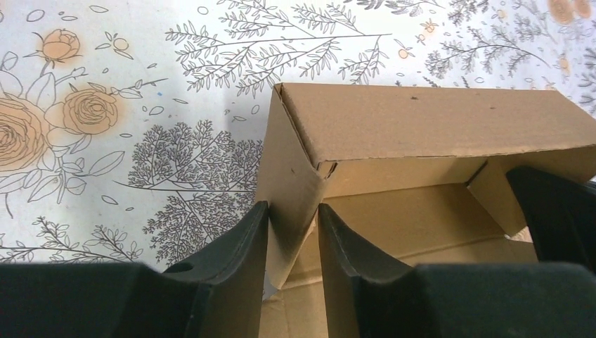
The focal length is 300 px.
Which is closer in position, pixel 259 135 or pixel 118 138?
pixel 118 138

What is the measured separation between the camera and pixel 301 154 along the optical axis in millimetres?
108

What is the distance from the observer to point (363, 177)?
19.8 centimetres

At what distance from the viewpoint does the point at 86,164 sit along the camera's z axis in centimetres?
16.3

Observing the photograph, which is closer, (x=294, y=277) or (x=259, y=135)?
(x=294, y=277)

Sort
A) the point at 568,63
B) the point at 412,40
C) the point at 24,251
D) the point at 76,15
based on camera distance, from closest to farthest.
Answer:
the point at 24,251, the point at 76,15, the point at 412,40, the point at 568,63

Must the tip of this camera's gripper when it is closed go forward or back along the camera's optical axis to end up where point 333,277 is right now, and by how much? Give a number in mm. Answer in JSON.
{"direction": "back", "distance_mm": 50}

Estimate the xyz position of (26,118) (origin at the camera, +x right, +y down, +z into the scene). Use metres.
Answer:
(-0.143, -0.028, 0.157)

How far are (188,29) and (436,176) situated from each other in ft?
0.647

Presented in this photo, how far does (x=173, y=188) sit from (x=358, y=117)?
0.116m

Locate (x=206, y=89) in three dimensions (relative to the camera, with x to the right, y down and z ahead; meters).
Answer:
(-0.059, -0.052, 0.190)

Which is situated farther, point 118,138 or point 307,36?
point 307,36

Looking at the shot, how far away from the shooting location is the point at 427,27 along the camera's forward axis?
0.259 m

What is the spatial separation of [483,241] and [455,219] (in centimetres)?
2.3

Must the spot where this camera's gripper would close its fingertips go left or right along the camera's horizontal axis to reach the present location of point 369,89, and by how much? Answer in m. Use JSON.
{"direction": "right", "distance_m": 0.034}

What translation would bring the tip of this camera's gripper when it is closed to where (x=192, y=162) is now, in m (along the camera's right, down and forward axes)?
(-0.062, -0.025, 0.032)

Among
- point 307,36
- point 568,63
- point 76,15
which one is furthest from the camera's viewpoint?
point 568,63

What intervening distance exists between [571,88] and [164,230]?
40.9 cm

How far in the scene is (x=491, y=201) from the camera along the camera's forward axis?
224mm

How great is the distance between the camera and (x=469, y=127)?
0.133 metres

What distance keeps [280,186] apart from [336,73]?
4.87 inches

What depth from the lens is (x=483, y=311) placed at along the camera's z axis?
3.1cm

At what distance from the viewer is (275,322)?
160mm

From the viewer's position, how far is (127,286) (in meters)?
0.034

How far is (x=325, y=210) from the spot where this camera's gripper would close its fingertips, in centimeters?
1.9

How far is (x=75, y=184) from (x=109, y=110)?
0.146 feet

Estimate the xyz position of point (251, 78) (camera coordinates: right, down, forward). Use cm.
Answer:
(-3.2, -6.2, 20.0)
